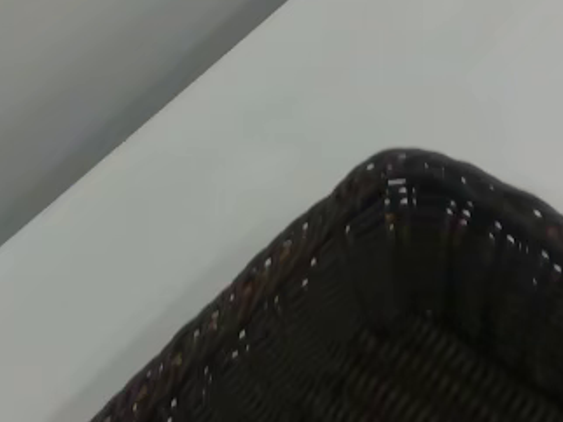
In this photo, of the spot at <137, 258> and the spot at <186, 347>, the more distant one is the spot at <137, 258>.
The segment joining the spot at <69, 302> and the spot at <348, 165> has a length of 19 cm.
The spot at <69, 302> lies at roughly 62 cm from the camera.
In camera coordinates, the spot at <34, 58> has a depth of 69 cm.
